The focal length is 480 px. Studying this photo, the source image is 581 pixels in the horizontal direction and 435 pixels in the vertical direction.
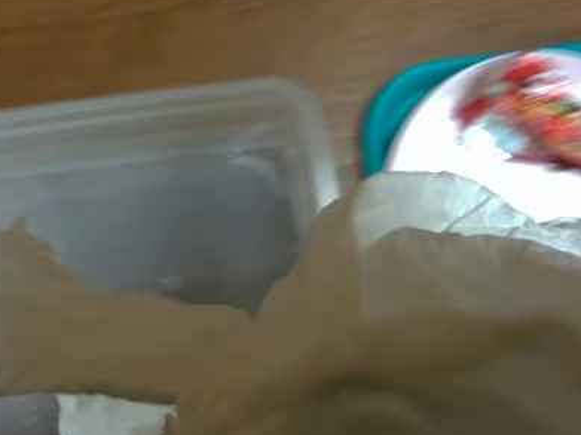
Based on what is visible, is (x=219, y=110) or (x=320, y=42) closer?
(x=219, y=110)

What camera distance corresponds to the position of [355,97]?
32.0cm

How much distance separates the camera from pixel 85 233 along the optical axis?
1.035 feet

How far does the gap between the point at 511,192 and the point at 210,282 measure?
7.79 inches

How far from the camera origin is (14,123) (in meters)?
0.217

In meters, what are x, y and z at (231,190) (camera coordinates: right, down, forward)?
(-0.039, -0.018, 0.315)

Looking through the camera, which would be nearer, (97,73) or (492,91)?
(492,91)

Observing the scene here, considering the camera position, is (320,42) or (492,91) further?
(320,42)

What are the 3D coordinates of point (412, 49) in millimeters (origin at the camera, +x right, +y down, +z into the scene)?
(81, -112, 320)

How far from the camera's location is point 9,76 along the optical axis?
324mm

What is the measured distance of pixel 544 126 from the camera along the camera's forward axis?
273 mm

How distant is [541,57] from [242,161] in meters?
0.188

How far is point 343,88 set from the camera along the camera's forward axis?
1.050ft

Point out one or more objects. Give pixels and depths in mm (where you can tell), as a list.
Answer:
- napkins [470,333]
- tub [97,168]: 315 mm

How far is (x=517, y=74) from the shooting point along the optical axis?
279mm

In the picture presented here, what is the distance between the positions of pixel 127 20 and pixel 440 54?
21.4 centimetres

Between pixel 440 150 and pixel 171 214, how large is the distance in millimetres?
176

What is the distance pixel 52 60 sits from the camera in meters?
0.324
